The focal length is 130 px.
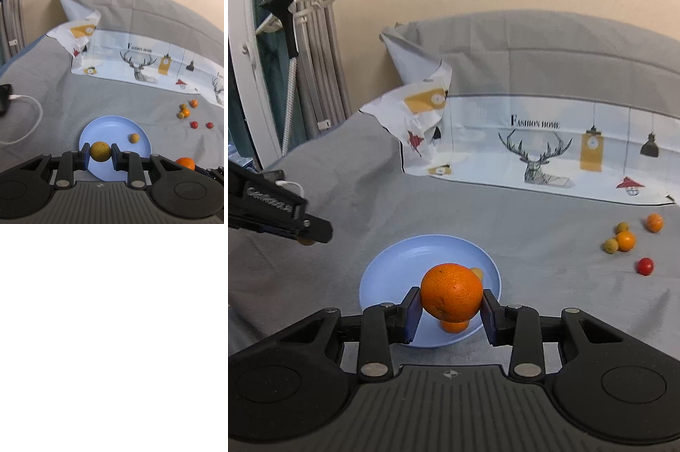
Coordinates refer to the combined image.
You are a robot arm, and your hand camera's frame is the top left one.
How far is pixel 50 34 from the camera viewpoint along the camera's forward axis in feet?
1.180

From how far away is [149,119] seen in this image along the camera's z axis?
16.94 inches

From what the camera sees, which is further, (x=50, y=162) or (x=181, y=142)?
(x=181, y=142)

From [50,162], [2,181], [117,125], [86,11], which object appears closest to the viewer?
[2,181]

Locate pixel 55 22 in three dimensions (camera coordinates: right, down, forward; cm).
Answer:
(-33.6, -57.1, 60.1)

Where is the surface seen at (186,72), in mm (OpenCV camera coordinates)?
(429, -226, 616)

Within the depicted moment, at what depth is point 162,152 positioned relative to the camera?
14.02 inches

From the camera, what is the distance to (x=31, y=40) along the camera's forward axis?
68.3 cm

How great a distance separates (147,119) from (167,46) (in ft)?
1.325

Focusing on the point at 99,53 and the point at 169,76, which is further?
the point at 169,76

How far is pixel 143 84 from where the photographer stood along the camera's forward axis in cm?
55.1

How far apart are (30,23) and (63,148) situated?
870 mm

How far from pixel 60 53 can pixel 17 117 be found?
0.877ft

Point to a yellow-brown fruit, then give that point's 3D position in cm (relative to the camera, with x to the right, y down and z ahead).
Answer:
(100,151), at (-1.1, 4.0, 12.4)

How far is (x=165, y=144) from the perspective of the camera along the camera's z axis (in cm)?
37.6

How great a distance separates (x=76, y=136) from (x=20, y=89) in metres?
0.191

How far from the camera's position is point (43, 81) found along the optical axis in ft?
0.900

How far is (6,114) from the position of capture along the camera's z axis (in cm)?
17.2
